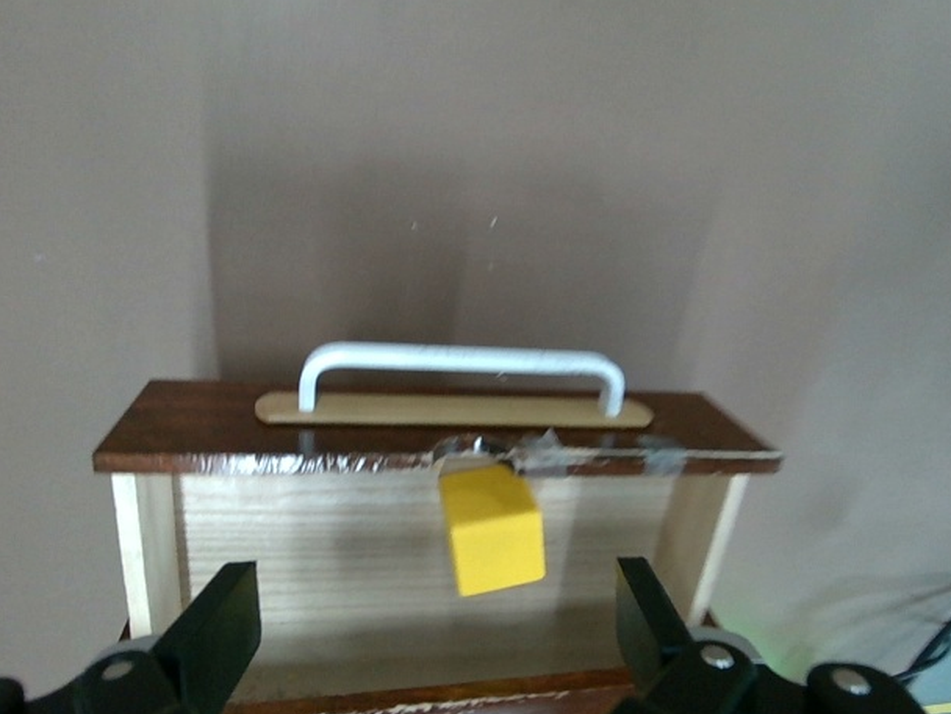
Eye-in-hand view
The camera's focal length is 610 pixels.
Q: When the white handle @ (343, 354) is pulled away from the block @ (490, 506), which side of the white handle @ (343, 354) goes first, right or left?
A: left
Q: Suppose a coordinate system puts the block @ (490, 506) at a lower x than the white handle @ (343, 354). Toward which image side, right or left, does x increase?
A: left
